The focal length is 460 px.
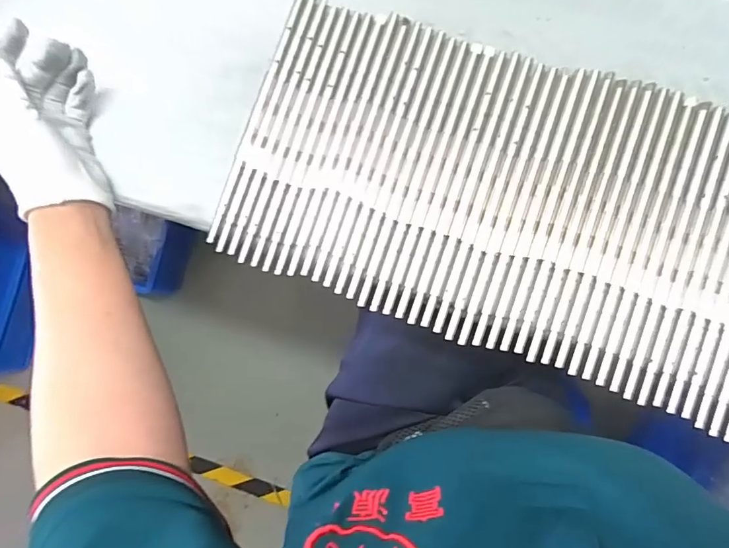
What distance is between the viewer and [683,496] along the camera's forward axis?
203 mm

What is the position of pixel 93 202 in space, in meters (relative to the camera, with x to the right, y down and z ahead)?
(-0.196, -0.050, 0.375)

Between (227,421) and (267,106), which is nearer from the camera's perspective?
(267,106)

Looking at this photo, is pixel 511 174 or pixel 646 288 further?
pixel 511 174

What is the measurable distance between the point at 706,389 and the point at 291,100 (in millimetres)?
369

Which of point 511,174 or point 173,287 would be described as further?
point 173,287

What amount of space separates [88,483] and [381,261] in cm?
22.6

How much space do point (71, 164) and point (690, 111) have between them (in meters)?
0.445

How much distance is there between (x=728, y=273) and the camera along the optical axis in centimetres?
28.7

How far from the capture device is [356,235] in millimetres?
356

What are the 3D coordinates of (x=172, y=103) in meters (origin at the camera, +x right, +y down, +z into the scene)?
(-0.156, -0.139, 0.422)

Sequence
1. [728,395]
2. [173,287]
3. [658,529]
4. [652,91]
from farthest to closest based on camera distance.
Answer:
1. [173,287]
2. [652,91]
3. [728,395]
4. [658,529]

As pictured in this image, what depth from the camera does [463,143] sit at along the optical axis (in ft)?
1.137

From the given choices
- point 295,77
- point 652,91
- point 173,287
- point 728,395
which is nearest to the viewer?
point 728,395

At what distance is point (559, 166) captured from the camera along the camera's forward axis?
32.6 cm

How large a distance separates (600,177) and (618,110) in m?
0.051

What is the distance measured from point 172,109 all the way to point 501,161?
10.87 inches

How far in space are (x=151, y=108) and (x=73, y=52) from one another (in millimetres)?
58

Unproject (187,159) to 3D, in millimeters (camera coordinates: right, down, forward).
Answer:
(-143, -93, 416)

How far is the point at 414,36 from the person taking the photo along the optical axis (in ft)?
1.209

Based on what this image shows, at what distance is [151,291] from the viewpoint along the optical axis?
3.646 feet

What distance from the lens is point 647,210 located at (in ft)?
1.008

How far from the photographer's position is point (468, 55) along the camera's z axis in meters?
0.356
